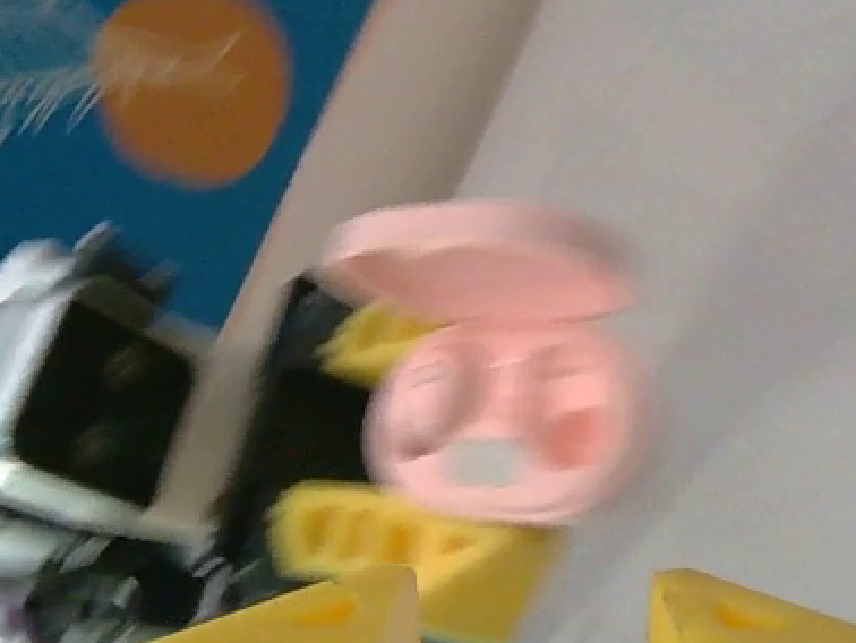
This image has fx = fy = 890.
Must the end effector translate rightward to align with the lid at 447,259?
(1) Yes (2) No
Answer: (2)
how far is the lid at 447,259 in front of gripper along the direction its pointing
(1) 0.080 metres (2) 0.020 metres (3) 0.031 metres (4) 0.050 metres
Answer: (1)
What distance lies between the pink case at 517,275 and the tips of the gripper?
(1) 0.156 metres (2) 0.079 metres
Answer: (2)
